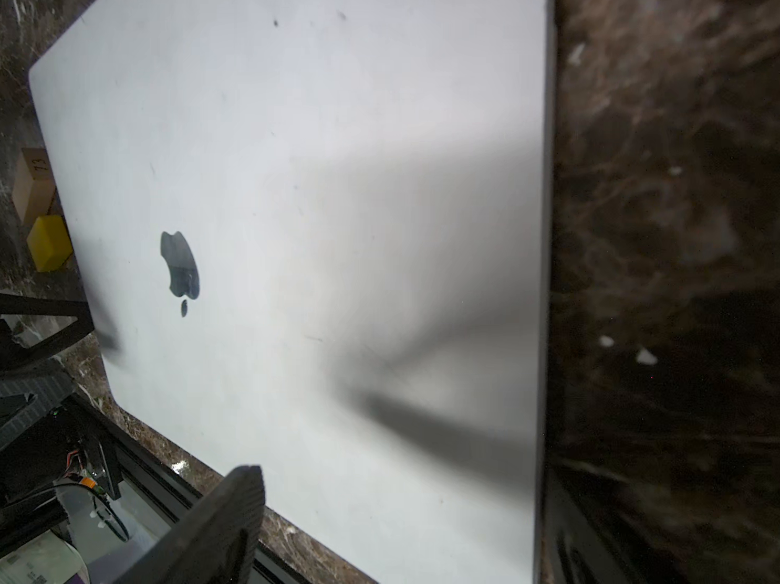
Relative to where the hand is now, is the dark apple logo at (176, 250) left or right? left
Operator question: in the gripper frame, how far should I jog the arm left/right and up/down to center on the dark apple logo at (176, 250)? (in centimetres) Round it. left: 10, up: 3
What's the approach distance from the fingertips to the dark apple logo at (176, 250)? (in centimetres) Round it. 8
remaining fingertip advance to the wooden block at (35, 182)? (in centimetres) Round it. 20
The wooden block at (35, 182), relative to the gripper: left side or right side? left
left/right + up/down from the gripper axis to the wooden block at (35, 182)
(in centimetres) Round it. left: 27, up: 3
